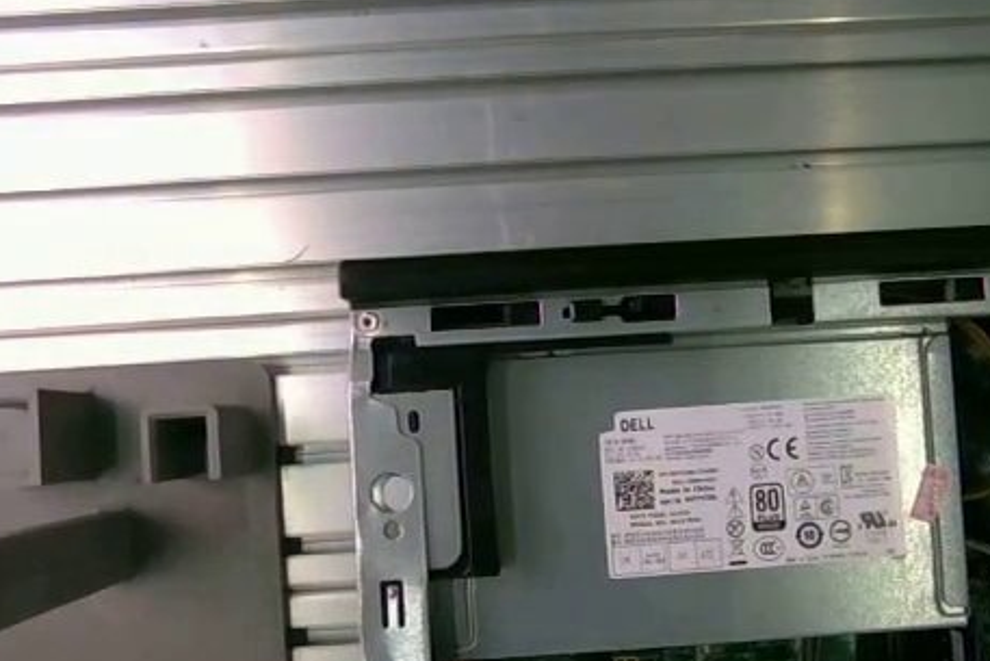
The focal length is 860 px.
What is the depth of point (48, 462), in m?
0.335
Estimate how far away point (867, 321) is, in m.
0.216
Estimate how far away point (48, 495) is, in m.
0.368
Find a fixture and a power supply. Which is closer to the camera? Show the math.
Fixture: at (61, 579), depth ≈ 31.2 cm
Power supply: at (709, 514), depth ≈ 22.0 cm
Depths: 22.0 < 31.2
Closer: power supply
